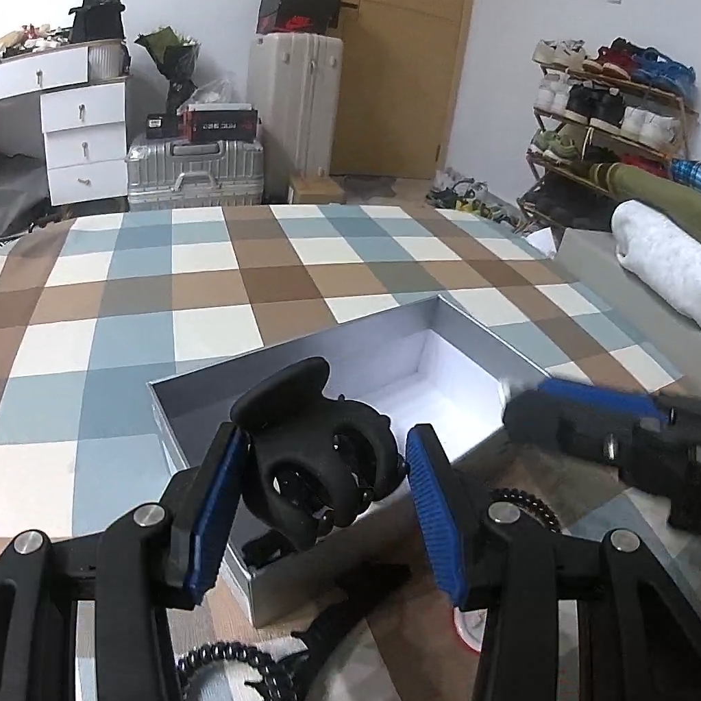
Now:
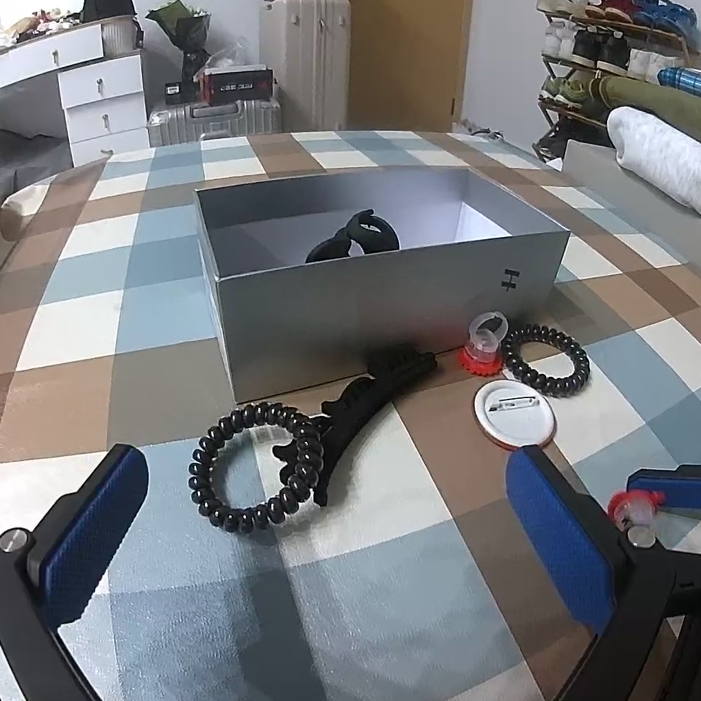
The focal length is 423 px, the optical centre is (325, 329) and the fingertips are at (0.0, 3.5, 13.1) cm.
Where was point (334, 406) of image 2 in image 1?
[303, 637]
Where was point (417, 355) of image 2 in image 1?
[392, 564]
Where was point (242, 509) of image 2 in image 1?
out of view
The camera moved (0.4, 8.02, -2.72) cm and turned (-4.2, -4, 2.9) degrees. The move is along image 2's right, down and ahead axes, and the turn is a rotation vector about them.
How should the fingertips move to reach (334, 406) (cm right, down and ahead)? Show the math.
In image 1: (303, 637)
Lens distortion: too large to triangulate
Depth: about 17.1 cm
Right of the camera = (x - centre x) * depth / focal length = (334 - 325) * 17.1 / 423 = 0.4 cm
Down from the camera = (y - centre y) * depth / focal length = (406 - 329) * 17.1 / 423 = 3.1 cm
From the fingertips = (right, down, depth) - fingertips = (0.4, 3.1, 17.1) - (0.0, 3.5, 13.1) = (0.4, -0.4, 4.0) cm
Between the fingers? no
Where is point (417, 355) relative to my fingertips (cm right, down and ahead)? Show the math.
In image 1: (392, 564)
Lens distortion: too large to triangulate
Depth: about 19.7 cm
Right of the camera = (x - centre x) * depth / focal length = (417 - 325) * 19.7 / 423 = 4.3 cm
Down from the camera = (y - centre y) * depth / focal length = (355 - 329) * 19.7 / 423 = 1.2 cm
From the fingertips = (right, down, depth) - fingertips = (4.3, 1.2, 19.7) - (0.0, 3.5, 13.1) = (4.3, -2.3, 6.6) cm
Between the fingers? no
